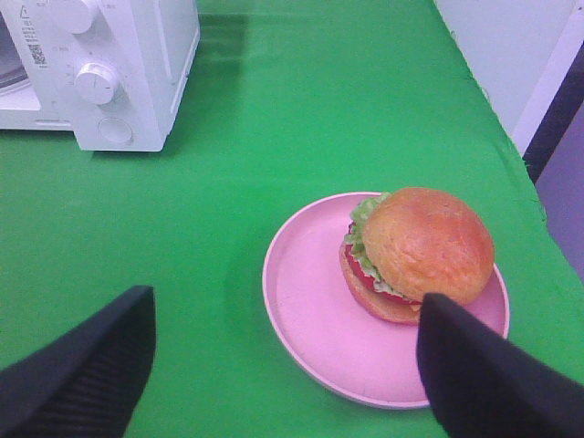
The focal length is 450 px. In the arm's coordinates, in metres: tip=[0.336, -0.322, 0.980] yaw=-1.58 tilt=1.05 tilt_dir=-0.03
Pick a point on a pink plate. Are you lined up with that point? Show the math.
Pink plate: pixel (310, 310)
Going straight down, the gripper lands: below the picture
Offset right in the picture ≈ 0.029 m
Offset up in the picture ≈ 0.119 m
Picture right, in the arm's axes = (cos(yaw), sin(yaw)) = (cos(-1.58), sin(-1.58)) = (-0.009, -1.000)
Picture up, in the arm's axes = (-sin(yaw), cos(yaw)) = (1.000, -0.009)
Move = offset right * picture right + offset up * picture up = 0.029 * (-0.009, -1.000) + 0.119 * (1.000, -0.009) = (0.119, -0.030) m
Target = tip + move = (0.336, -0.322) + (0.119, -0.030) = (0.455, -0.352) m
Length of the move = sqrt(0.119^2 + (-0.030)^2) = 0.123 m
Lined up (within 0.02 m)? 0.123 >= 0.02, so no
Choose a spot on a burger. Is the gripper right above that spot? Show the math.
Burger: pixel (419, 252)
Going straight down, the gripper lands: below the picture
Offset right in the picture ≈ 0.101 m
Offset up in the picture ≈ 0.126 m
Picture right, in the arm's axes = (cos(yaw), sin(yaw)) = (cos(-1.58), sin(-1.58)) = (-0.009, -1.000)
Picture up, in the arm's axes = (-sin(yaw), cos(yaw)) = (1.000, -0.009)
Move = offset right * picture right + offset up * picture up = 0.101 * (-0.009, -1.000) + 0.126 * (1.000, -0.009) = (0.125, -0.102) m
Target = tip + move = (0.336, -0.322) + (0.125, -0.102) = (0.461, -0.424) m
Length of the move = sqrt(0.125^2 + (-0.102)^2) = 0.161 m
Lined up (within 0.02 m)? 0.161 >= 0.02, so no
